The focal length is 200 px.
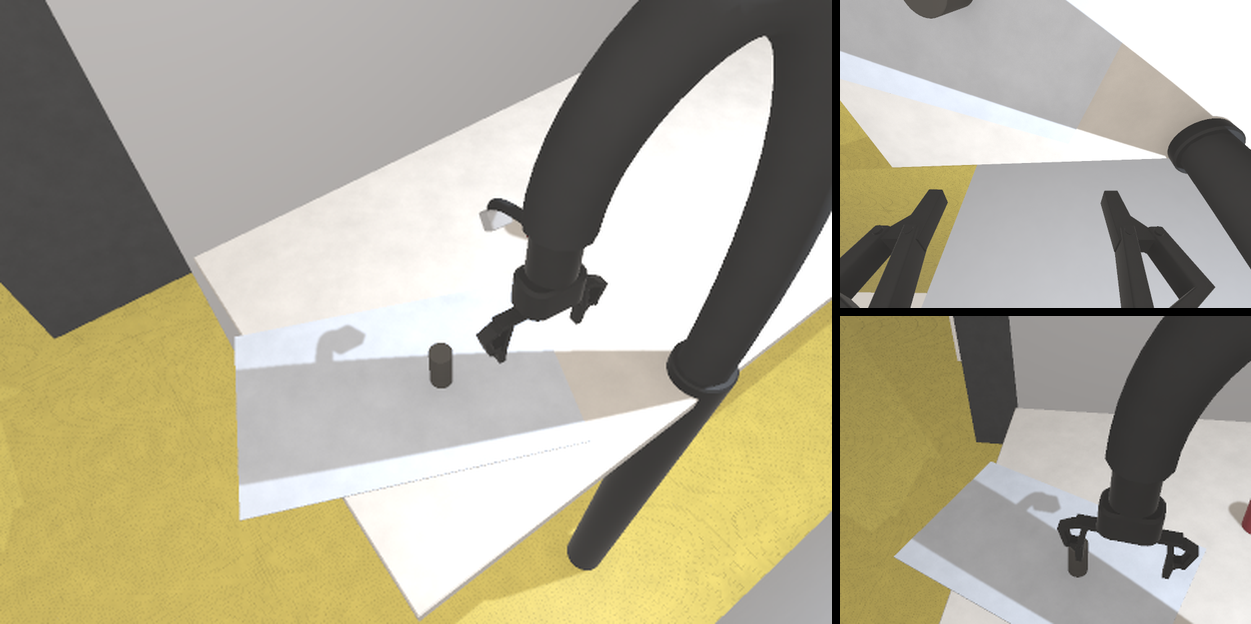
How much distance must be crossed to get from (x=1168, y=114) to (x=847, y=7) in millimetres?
382

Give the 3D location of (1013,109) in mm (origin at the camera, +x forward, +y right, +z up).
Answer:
(273, -43, 60)

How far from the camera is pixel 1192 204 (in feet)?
1.895

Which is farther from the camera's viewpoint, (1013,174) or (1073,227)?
(1013,174)

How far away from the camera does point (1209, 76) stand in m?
0.243

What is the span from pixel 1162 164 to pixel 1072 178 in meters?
0.311

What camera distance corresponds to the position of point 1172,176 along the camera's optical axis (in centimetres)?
65.8

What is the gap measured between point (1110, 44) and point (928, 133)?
10.70 inches

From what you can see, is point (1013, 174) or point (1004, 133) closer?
point (1004, 133)

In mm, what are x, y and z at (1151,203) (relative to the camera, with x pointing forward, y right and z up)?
(587, 303, -143)

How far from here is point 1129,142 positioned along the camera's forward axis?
309mm

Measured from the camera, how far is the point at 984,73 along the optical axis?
0.797 feet

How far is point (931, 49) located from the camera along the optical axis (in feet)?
0.743

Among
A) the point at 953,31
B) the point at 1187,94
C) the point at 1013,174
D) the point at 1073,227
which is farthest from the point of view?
the point at 1013,174

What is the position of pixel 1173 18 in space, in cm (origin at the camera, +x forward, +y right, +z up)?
(20.6, 12.7, 13.5)

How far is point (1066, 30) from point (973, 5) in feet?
0.309

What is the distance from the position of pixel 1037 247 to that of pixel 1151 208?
33.4cm

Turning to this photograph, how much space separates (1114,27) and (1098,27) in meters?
0.016

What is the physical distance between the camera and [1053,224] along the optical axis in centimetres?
55.8

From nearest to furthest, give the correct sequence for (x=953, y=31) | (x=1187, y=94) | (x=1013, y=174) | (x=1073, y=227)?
(x=953, y=31) → (x=1187, y=94) → (x=1073, y=227) → (x=1013, y=174)

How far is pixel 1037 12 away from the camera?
203 millimetres

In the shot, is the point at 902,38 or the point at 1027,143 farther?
the point at 1027,143

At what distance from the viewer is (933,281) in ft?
1.534
